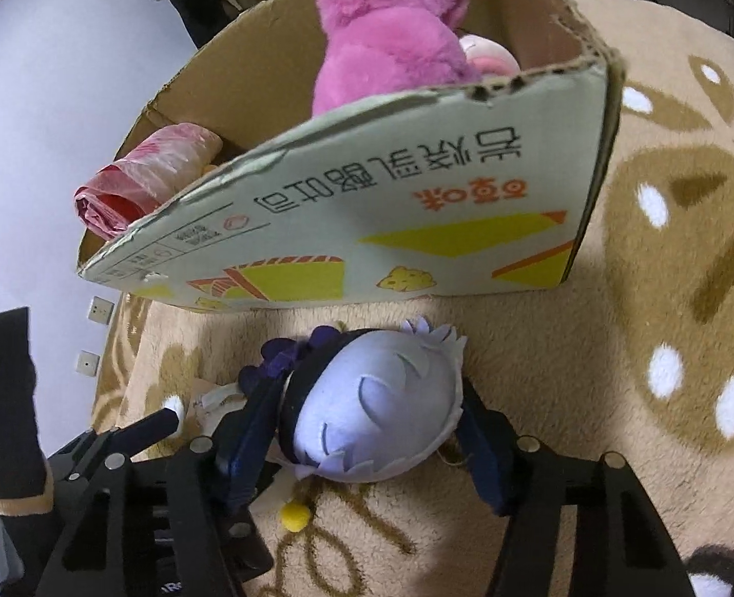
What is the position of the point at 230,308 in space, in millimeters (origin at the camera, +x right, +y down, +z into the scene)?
(-86, 6, 188)

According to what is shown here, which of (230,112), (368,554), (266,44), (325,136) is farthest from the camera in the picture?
(230,112)

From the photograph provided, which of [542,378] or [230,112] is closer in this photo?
[542,378]

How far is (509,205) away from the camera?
0.065 metres

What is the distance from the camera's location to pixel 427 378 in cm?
9.7

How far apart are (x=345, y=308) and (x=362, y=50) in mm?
123

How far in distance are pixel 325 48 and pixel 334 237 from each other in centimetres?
14.3

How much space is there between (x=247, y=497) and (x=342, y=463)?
30mm

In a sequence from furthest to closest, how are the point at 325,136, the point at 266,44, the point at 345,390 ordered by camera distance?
1. the point at 266,44
2. the point at 345,390
3. the point at 325,136

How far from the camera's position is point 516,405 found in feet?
0.371

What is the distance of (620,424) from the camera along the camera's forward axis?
89 millimetres

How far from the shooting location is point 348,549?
12.1cm

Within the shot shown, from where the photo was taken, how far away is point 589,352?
0.342 ft

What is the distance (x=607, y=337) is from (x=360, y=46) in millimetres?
134

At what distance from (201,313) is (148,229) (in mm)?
167

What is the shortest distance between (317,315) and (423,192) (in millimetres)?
121

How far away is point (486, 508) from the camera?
0.339 ft

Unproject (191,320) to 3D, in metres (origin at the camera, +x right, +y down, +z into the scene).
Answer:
(-0.144, 0.018, 0.231)

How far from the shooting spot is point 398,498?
0.121 metres

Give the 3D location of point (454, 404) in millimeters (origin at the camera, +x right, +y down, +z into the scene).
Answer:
(28, 34, 96)

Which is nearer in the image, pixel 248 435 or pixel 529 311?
pixel 248 435

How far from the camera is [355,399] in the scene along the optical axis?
90mm

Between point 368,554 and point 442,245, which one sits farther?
point 368,554
